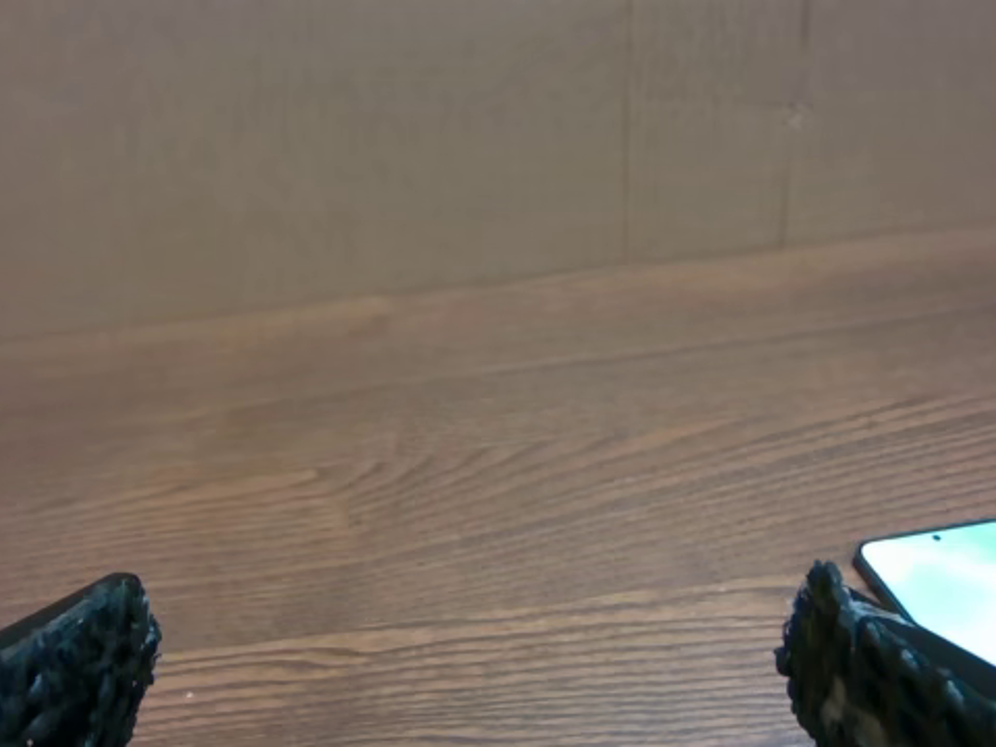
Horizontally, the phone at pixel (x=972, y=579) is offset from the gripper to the right.
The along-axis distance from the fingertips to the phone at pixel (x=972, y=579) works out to 5.6 inches.
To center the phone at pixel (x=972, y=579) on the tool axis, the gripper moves 8.0 inches to the right and 5.0 inches down.
